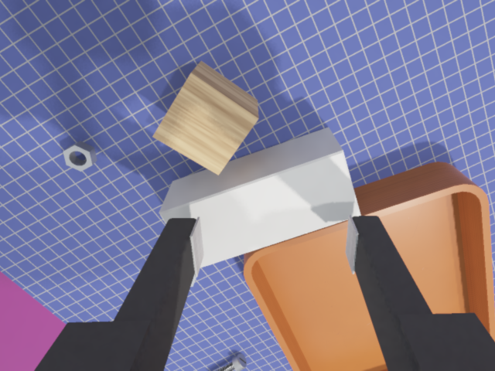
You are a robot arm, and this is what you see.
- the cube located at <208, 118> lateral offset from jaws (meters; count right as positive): -0.028
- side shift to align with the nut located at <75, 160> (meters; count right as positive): -0.105
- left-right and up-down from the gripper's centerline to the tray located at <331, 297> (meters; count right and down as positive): (+0.039, +0.087)
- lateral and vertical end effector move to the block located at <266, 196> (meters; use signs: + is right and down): (-0.004, -0.014)
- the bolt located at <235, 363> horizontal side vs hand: left
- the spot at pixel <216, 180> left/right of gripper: left
